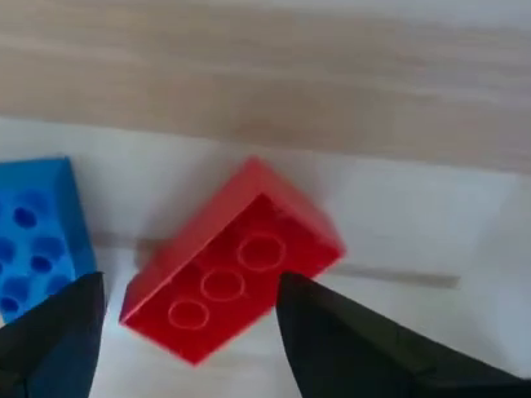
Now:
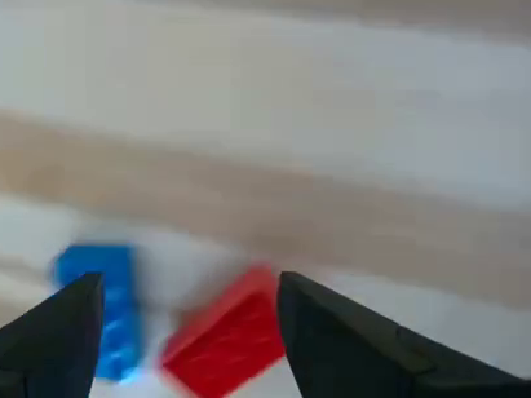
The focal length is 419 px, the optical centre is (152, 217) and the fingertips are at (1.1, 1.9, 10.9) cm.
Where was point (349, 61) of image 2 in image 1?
out of view
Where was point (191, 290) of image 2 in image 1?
[159, 208]
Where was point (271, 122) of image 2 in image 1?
out of view
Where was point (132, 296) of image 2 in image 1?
[77, 229]
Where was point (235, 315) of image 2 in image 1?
[226, 238]
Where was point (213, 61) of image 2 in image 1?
out of view
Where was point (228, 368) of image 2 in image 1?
[220, 312]
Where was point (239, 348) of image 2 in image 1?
[235, 281]
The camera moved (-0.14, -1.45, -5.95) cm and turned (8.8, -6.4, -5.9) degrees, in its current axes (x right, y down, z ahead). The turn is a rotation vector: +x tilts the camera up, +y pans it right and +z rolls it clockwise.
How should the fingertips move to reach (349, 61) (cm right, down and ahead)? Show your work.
Match in image 1: out of view, so can't triangulate
Depth by eye ≈ 14.2 cm
Right of the camera = (x - centre x) * depth / focal length = (349 - 152) * 14.2 / 419 = 6.7 cm
Down from the camera = (y - centre y) * depth / focal length = (61 - 217) * 14.2 / 419 = -5.3 cm
Offset = (right, down, depth) - fingertips = (6.7, -5.3, 14.2) - (1.1, 1.9, 10.9) = (5.6, -7.2, 3.3) cm
Would the fingertips close on that exact spot? no
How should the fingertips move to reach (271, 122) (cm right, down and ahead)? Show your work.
Match in image 1: out of view, so can't triangulate
Depth by eye ≈ 15.7 cm
Right of the camera = (x - centre x) * depth / focal length = (271 - 152) * 15.7 / 419 = 4.5 cm
Down from the camera = (y - centre y) * depth / focal length = (122 - 217) * 15.7 / 419 = -3.6 cm
Offset = (right, down, depth) - fingertips = (4.5, -3.6, 15.7) - (1.1, 1.9, 10.9) = (3.4, -5.5, 4.8) cm
Would the fingertips close on that exact spot? no
